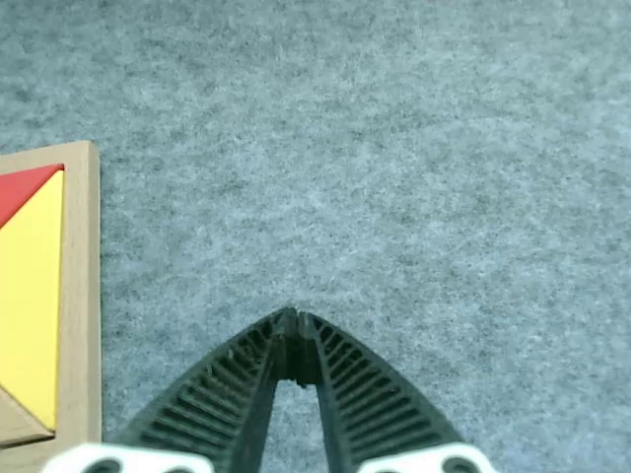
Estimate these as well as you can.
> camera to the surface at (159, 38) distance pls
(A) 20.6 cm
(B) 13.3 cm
A
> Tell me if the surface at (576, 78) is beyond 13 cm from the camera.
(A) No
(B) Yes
B
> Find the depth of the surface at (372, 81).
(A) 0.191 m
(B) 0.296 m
A
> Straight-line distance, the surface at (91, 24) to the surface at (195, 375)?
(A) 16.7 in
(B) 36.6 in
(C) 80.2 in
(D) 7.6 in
D
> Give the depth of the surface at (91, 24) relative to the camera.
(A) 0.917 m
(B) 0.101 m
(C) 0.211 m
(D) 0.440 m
C
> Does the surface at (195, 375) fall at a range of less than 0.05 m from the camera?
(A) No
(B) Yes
A
